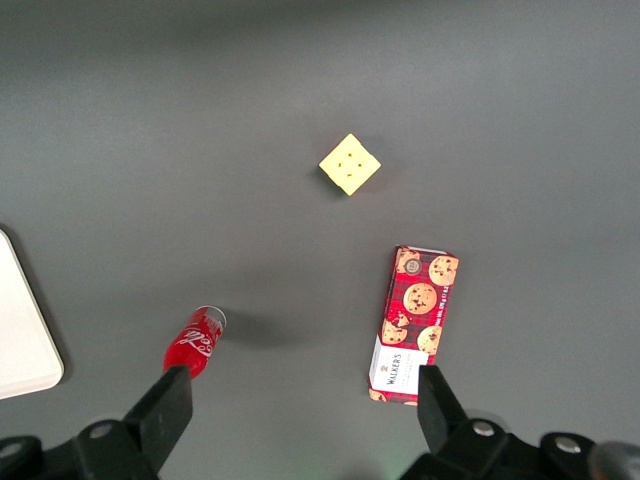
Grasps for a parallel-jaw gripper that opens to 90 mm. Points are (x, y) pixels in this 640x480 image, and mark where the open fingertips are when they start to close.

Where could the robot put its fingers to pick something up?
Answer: [[327, 144], [367, 184]]

